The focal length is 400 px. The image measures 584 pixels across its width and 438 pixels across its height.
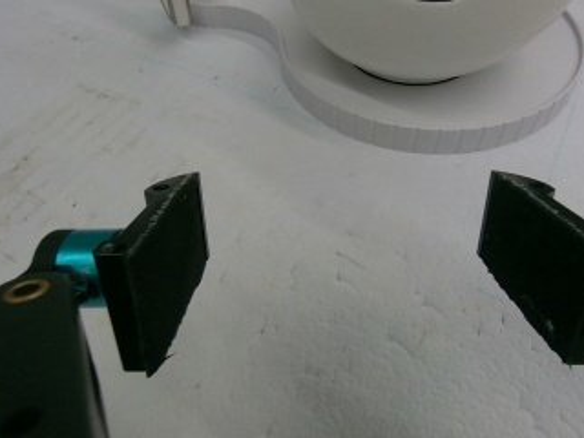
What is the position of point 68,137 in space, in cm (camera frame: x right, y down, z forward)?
(-11.8, -4.3, 21.5)

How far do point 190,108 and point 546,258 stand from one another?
0.19 metres

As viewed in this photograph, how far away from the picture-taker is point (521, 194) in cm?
9.2

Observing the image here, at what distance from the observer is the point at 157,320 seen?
8.6cm

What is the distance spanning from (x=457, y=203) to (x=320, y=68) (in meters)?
0.10

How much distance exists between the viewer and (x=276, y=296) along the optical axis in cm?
15.1

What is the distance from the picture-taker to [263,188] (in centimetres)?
18.2

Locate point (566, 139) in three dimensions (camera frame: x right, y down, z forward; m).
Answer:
(0.132, -0.038, 0.182)

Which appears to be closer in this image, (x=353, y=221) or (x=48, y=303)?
(x=48, y=303)

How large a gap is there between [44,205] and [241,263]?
0.10 m

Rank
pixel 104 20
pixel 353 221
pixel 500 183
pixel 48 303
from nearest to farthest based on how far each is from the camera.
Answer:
pixel 48 303
pixel 500 183
pixel 353 221
pixel 104 20

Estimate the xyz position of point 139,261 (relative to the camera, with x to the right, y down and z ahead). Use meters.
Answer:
(-0.029, 0.008, 0.078)

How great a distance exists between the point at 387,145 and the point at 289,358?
0.11m

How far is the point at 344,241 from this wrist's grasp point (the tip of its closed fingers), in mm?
51

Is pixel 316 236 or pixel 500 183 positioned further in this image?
pixel 316 236

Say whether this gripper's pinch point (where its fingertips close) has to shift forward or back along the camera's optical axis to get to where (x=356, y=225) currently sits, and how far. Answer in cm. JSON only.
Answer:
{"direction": "forward", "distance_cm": 5.4}

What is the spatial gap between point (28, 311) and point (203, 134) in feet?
0.50

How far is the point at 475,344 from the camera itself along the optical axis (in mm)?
133

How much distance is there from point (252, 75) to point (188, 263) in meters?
0.16

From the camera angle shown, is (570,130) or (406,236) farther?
(570,130)

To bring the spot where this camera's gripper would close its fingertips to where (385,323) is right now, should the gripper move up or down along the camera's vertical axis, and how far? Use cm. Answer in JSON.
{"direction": "down", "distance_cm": 2.9}

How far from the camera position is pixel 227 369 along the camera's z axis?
13.8cm

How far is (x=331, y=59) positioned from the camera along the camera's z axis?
21.1 centimetres

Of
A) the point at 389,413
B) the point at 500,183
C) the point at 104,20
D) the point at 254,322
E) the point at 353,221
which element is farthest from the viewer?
the point at 104,20

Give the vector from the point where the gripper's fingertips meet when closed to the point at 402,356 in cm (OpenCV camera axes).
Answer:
(2.4, 3.9, 2.2)

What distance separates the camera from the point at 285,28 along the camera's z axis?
232 mm

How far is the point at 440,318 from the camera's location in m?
0.14
